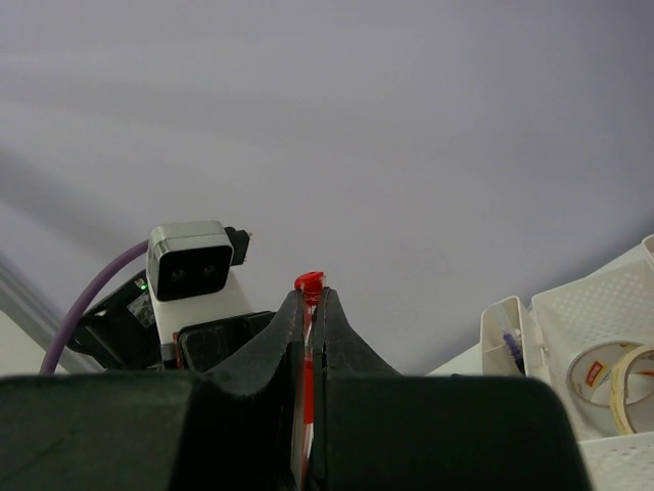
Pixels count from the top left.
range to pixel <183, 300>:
9.7 in
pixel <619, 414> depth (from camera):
14.0 in
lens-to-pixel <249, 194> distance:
23.5 in
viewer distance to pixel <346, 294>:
25.3 in
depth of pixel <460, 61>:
21.2 in
